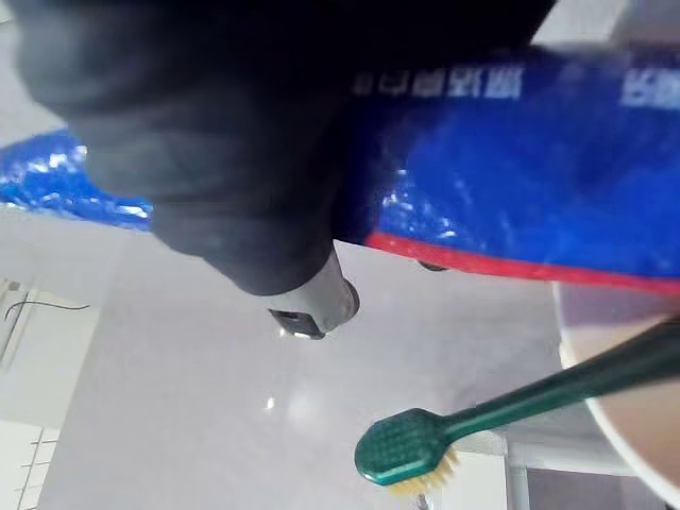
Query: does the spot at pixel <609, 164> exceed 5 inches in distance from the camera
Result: No.
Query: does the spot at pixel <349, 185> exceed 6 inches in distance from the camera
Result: No.
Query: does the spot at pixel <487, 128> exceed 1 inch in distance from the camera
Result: Yes.
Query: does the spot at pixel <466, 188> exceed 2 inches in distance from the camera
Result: Yes.
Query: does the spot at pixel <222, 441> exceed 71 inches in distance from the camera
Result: No.
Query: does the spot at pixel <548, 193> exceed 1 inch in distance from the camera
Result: Yes.
